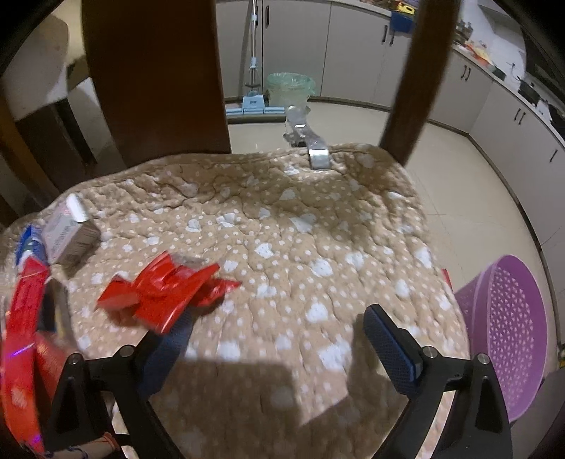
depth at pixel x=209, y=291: 116 millimetres
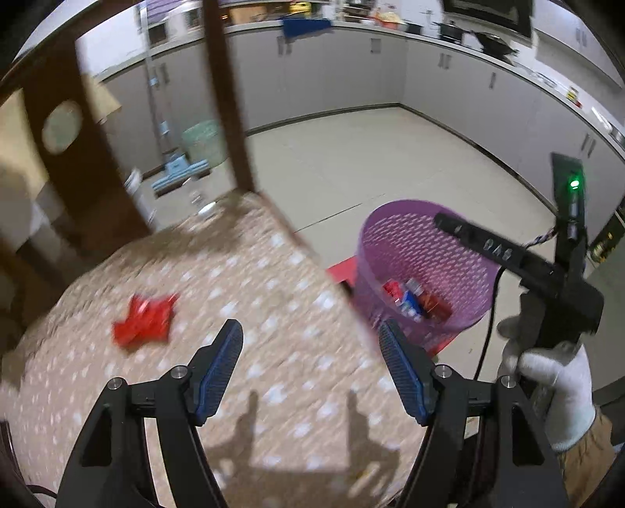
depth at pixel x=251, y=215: 285 millimetres
